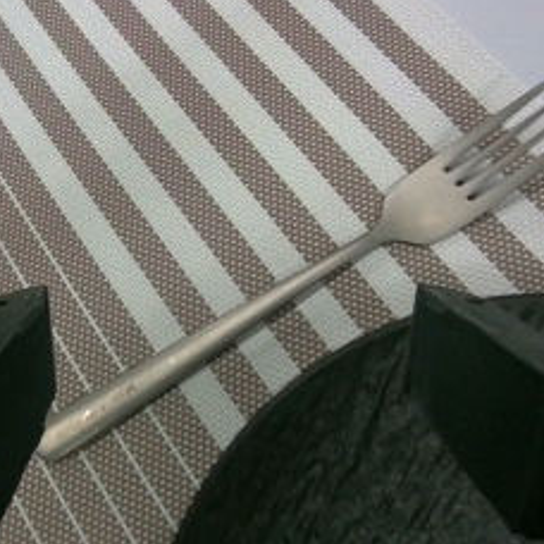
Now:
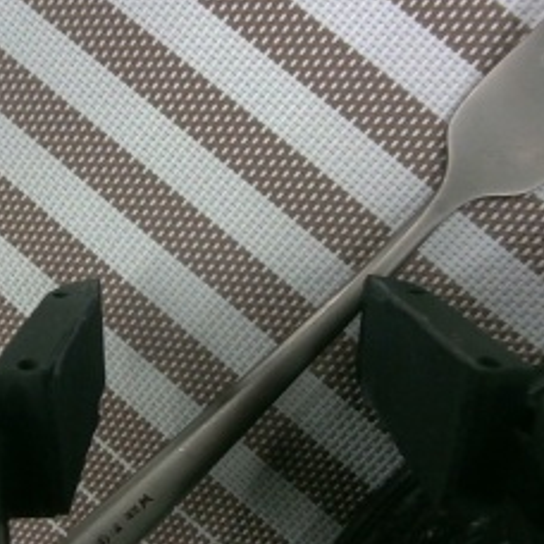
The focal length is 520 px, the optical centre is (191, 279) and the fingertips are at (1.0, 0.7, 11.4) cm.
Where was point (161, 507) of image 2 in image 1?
[139, 399]
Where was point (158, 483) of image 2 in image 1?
[142, 381]
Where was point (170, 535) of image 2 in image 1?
[136, 429]
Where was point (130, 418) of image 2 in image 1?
[134, 334]
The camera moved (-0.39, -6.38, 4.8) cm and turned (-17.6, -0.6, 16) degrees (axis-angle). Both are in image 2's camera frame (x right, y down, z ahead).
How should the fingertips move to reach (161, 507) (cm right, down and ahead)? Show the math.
Same point in image 1: (139, 399)
Lens distortion: small
Corrected for the turn = (139, 399) rotated by (17.6, 0.6, -16) degrees = (158, 248)
Parallax in y = 248 - 507 = -259 px
Pixels from centre = 248 - 279 = -31 px
Depth = (focal length · move down - pixels from centre · move ahead) / parallax = (520 · (-6.38) - (-31) · 4.8) / (-259) = (-3317.6 - (-148.8)) / (-259) = -3168.8 / (-259) = 12.2 cm
Right of the camera = (x - centre x) · depth / focal length = (161 - 191) · 12.2 / 520 = -0.7 cm
Down from the camera = (y - centre y) · depth / focal length = (507 - 279) · 12.2 / 520 = 5.3 cm
From the fingertips = (right, down, depth) - fingertips = (-0.7, 5.3, 12.2) - (1.0, 0.7, 11.4) = (-1.7, 4.6, 0.8) cm
Is that point where the fingertips would close? no
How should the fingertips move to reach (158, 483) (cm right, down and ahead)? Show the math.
Same point in image 1: (142, 381)
Lens distortion: small
Corrected for the turn = (142, 381) rotated by (17.6, 0.6, -16) degrees = (156, 230)
Parallax in y = 230 - 483 = -253 px
Pixels from centre = 230 - 279 = -49 px
Depth = (focal length · move down - pixels from centre · move ahead) / parallax = (520 · (-6.38) - (-49) · 4.8) / (-253) = (-3317.6 - (-235.2)) / (-253) = -3082.4 / (-253) = 12.2 cm
Right of the camera = (x - centre x) · depth / focal length = (158 - 191) · 12.2 / 520 = -0.8 cm
Down from the camera = (y - centre y) · depth / focal length = (483 - 279) · 12.2 / 520 = 4.8 cm
From the fingertips = (right, down, depth) - fingertips = (-0.8, 4.8, 12.2) - (1.0, 0.7, 11.4) = (-1.8, 4.1, 0.8) cm
Is that point where the fingertips would close? no
